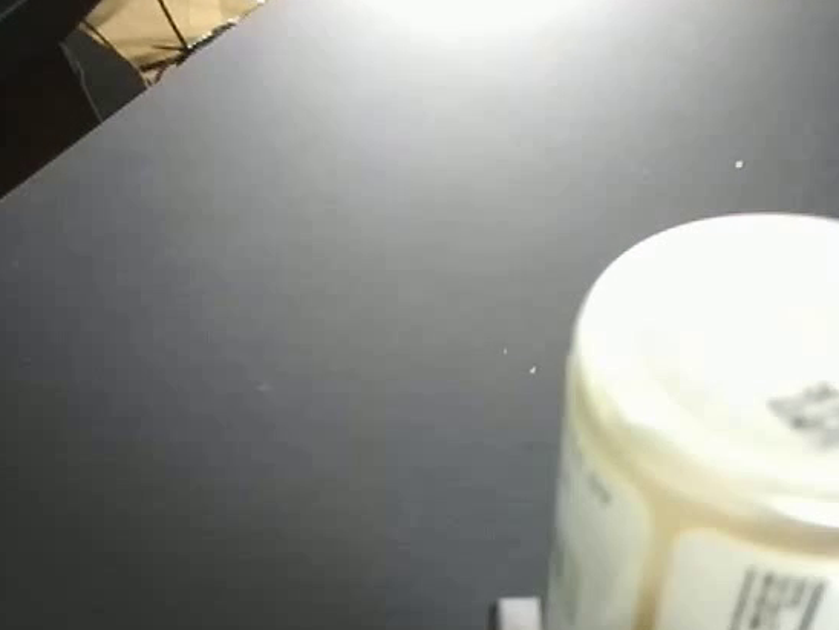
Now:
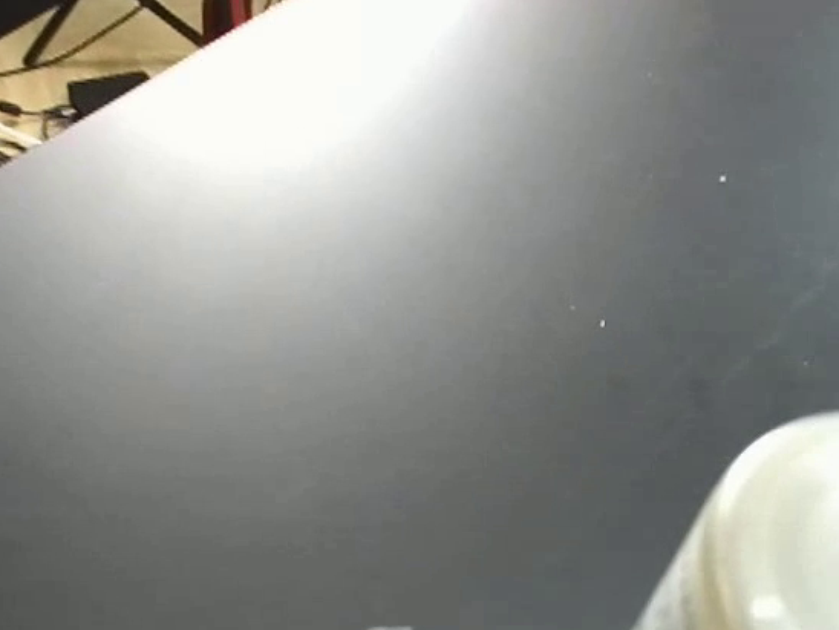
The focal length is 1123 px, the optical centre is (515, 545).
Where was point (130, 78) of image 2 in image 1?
out of view
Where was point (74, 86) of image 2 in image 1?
out of view
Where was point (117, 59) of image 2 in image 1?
out of view
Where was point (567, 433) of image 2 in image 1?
[461, 505]
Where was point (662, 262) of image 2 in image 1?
hidden
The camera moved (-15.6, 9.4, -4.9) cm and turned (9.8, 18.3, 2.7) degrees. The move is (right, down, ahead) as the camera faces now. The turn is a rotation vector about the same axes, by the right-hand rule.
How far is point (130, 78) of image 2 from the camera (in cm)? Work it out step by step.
Same point in image 1: out of view, so can't triangulate
Depth by eye ≈ 152.1 cm
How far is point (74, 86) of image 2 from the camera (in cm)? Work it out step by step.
Same point in image 1: out of view, so can't triangulate
Depth by eye ≈ 148.8 cm
